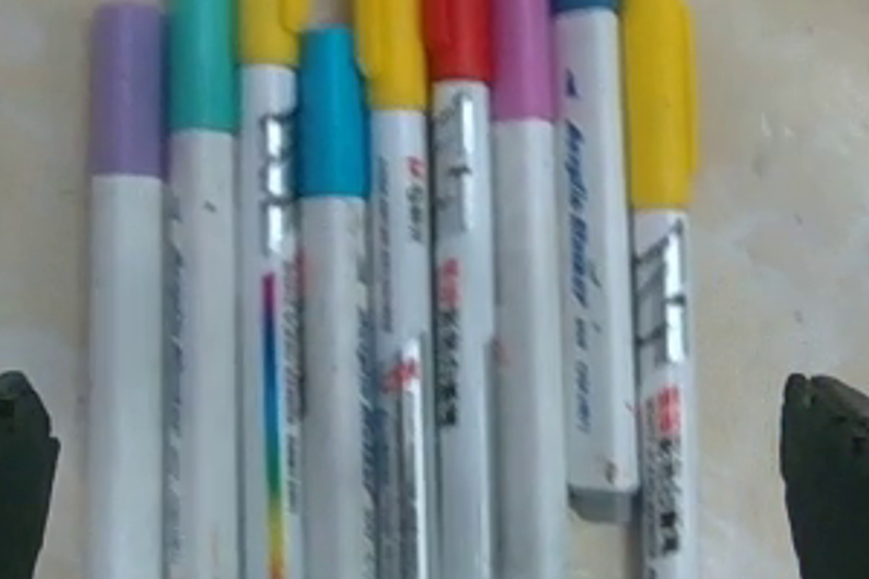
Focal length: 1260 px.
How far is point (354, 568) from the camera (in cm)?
21.8
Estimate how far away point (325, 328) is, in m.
0.220
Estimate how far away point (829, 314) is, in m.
0.238
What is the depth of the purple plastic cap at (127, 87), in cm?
22.5
